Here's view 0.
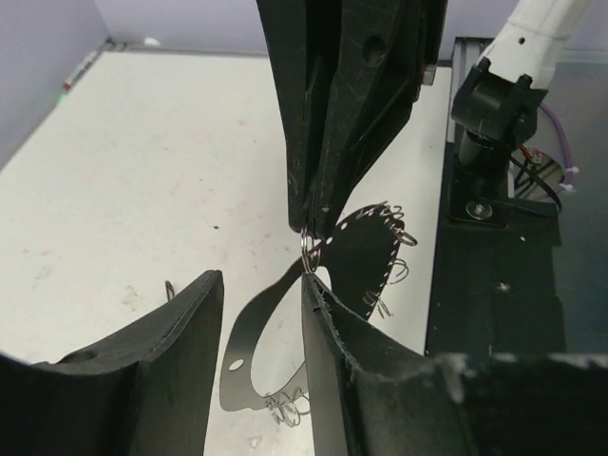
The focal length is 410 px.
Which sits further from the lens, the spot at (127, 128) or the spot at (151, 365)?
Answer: The spot at (127, 128)
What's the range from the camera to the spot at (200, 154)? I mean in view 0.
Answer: 64.2 cm
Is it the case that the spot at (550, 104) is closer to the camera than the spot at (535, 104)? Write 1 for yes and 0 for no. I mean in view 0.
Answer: 0
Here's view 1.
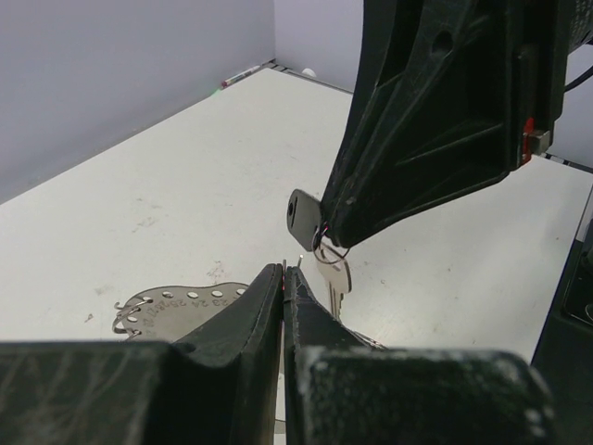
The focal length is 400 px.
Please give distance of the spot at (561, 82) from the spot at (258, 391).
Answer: 16.2 cm
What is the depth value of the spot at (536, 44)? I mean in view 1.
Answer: 14.9 cm
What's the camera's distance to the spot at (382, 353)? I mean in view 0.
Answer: 7.7 cm
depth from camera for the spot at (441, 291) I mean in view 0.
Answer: 47.5 cm
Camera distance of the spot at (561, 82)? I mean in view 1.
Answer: 15.6 cm
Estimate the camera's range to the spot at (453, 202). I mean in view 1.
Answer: 60.2 cm
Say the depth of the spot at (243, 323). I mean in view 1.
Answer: 9.0 cm
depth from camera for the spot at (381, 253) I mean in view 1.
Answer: 52.6 cm
